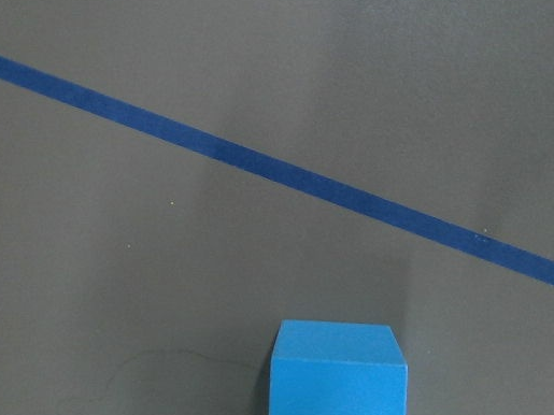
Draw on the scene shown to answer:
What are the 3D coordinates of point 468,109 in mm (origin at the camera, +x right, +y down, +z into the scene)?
(85, -44, 216)

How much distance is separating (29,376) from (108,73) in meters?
0.152

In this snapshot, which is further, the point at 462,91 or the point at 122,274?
the point at 122,274

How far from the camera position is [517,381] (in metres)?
0.224

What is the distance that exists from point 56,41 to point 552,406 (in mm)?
284

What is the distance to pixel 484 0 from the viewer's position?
21.2cm

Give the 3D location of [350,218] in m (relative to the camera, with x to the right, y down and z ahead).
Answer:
(0.033, 0.005, 0.226)

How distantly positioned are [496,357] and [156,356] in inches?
6.24

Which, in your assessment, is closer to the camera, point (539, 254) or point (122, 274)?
point (539, 254)

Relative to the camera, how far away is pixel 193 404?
241mm

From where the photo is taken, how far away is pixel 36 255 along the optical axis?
24.2 cm

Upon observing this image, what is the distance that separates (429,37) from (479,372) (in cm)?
15.4

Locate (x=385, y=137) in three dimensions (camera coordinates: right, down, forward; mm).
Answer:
(49, -32, 221)

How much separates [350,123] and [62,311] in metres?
0.163

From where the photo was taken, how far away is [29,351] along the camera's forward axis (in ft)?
0.811

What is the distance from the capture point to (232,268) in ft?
0.765

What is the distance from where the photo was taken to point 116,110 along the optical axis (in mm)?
232

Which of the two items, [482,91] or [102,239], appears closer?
[482,91]

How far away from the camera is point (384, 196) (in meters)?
0.223

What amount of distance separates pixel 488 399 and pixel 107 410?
18.1cm

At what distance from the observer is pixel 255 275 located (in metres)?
0.232
